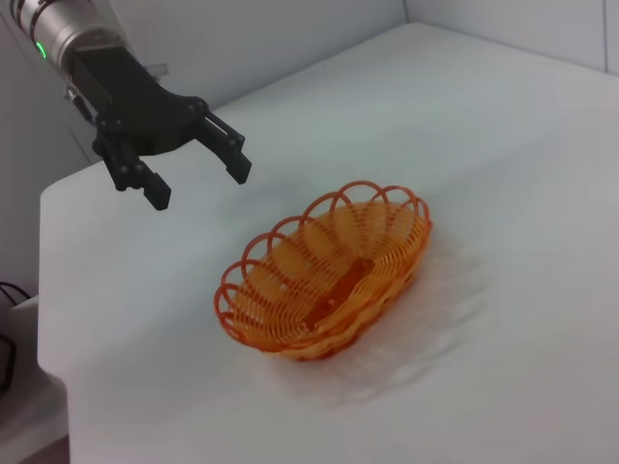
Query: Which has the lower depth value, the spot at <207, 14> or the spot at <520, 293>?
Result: The spot at <520, 293>, I think.
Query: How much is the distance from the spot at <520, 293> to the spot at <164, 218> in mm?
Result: Around 431 mm, point to point.
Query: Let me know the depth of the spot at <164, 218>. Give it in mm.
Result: Estimated at 702 mm.
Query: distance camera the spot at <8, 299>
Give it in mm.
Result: I'd estimate 1217 mm.
